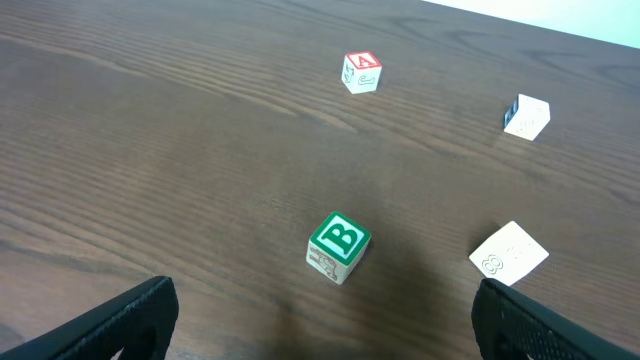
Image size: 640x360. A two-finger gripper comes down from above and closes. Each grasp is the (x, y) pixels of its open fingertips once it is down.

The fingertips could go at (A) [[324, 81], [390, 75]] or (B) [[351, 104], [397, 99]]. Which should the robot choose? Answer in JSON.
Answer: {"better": "A", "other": "misses"}

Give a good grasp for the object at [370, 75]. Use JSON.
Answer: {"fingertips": [[325, 71], [393, 89]]}

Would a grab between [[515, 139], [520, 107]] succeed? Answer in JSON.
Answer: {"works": true}

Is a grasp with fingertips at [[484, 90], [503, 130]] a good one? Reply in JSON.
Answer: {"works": false, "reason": "slips"}

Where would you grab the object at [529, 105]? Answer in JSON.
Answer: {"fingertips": [[495, 115], [546, 131]]}

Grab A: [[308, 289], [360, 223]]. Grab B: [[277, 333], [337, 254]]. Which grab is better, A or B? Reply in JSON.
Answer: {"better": "A", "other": "finger_hits_object"}

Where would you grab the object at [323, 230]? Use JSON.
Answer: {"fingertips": [[305, 231], [368, 277]]}

